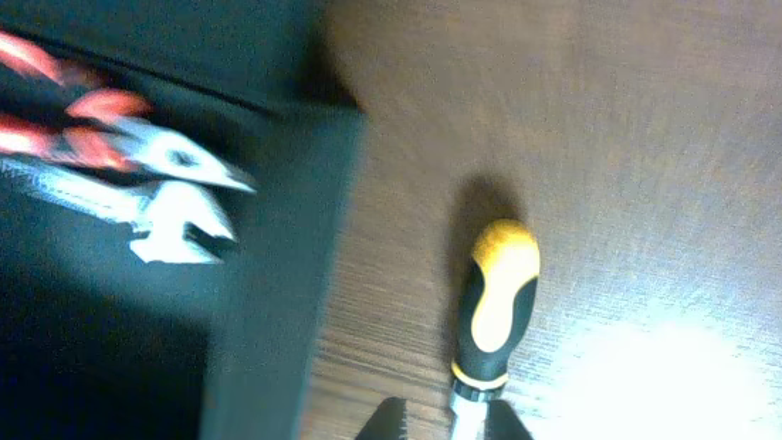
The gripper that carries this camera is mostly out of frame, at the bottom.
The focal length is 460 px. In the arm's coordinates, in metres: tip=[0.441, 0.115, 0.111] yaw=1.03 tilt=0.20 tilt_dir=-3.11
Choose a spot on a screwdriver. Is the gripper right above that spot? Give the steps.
Screwdriver: at (500, 288)
Where the gripper would land: (469, 288)
Error right in the image ~ 0.012 m
Error up in the image ~ 0.001 m
Image right, in the arm's axes = (cos(yaw), sin(yaw)) = (cos(1.03), sin(1.03)) = (0.515, 0.857)
Image up, in the arm's axes = (-sin(yaw), cos(yaw)) = (-0.857, 0.515)
Move = error right * image right + error up * image up = 0.012 * (0.515, 0.857) + 0.001 * (-0.857, 0.515) = (0.005, 0.011) m
Target = tip + move = (0.441, 0.115) + (0.005, 0.011) = (0.446, 0.126) m
Length of the move = sqrt(0.005**2 + 0.011**2) = 0.012 m
Lined up (within 0.02 m)? 0.012 < 0.02, so yes
